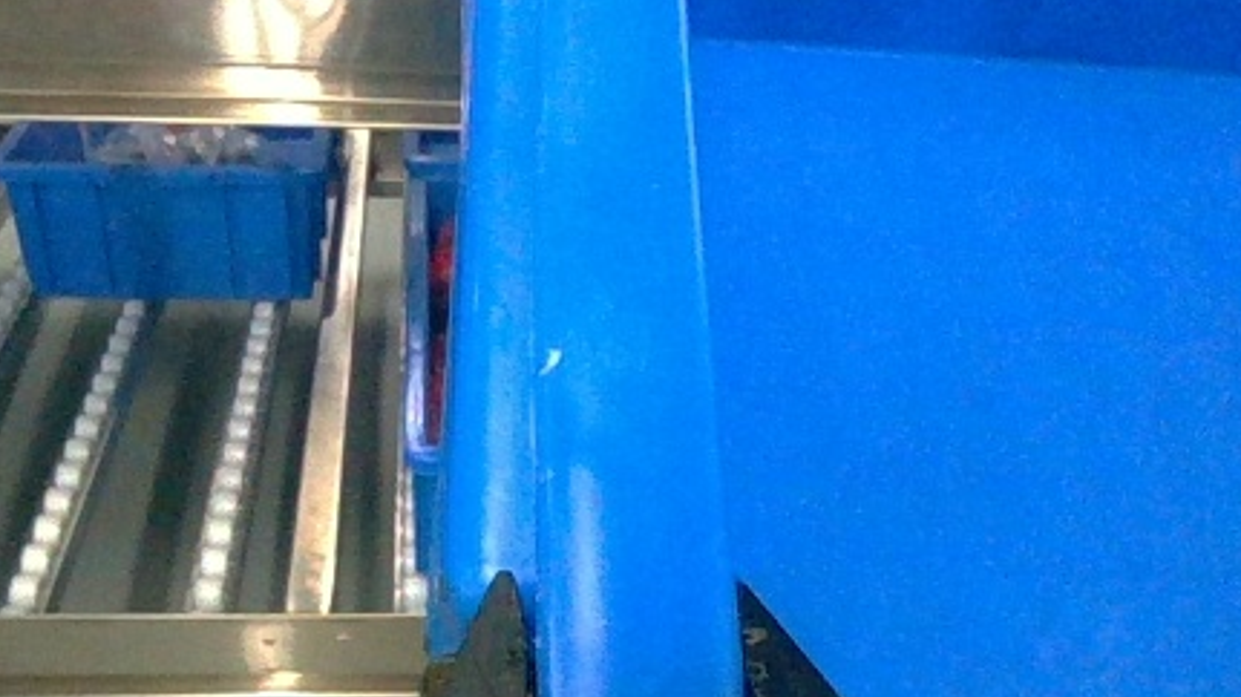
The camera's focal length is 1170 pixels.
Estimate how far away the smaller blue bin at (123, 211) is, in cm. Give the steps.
Actual size ≈ 32.0 cm
Endpoints: (11, 209), (325, 217)
Size in the image = √((325 - 11)² + (217 - 209)²) = 314 px
Distance = focal length × actual size / size in the image = 1170 × 32.0 / 314 = 119.2 cm
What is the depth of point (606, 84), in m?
0.112
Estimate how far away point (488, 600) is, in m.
0.091
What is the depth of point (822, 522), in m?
0.252
